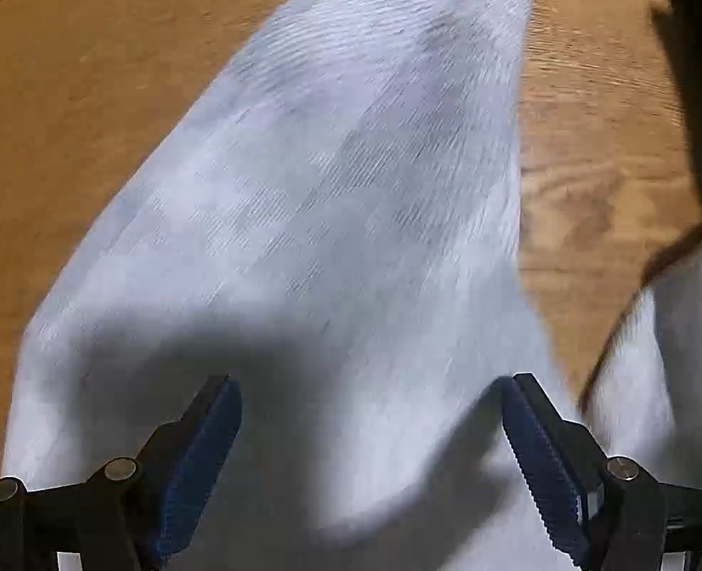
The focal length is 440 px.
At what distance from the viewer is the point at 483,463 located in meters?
0.126

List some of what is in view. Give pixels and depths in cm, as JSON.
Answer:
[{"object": "white knitted garment", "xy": [347, 176], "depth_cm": 12.4}, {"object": "wooden table", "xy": [92, 13], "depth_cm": 12.5}]

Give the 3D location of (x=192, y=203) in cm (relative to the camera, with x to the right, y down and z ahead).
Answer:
(-4.7, -2.4, 12.2)

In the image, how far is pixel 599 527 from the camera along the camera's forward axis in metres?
0.061

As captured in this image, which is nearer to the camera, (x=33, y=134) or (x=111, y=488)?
(x=111, y=488)

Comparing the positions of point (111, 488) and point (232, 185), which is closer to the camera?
point (111, 488)

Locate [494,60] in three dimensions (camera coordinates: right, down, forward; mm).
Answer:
(47, -73, 123)

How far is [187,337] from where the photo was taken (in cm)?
12.0

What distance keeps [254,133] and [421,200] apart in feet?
0.179

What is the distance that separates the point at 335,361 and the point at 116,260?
0.073 metres

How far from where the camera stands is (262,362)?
0.120 meters

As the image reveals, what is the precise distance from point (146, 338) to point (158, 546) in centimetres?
7.0

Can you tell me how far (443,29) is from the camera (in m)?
0.123

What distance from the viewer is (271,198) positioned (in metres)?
0.123

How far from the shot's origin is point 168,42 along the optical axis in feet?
0.422

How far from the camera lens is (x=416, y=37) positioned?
0.124 m

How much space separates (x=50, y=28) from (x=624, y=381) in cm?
26.9
